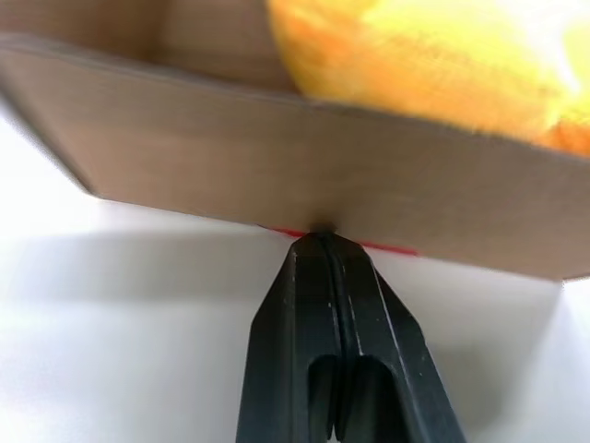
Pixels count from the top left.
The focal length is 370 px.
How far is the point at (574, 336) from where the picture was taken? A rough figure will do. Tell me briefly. In camera coordinates, the point at (574, 336) has a depth of 12 cm.
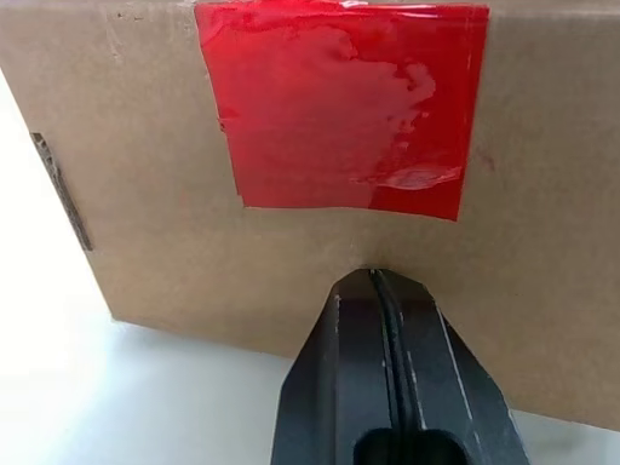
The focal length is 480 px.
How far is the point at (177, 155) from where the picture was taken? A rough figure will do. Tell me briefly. In camera coordinates, the point at (177, 155) has a depth of 9 cm.
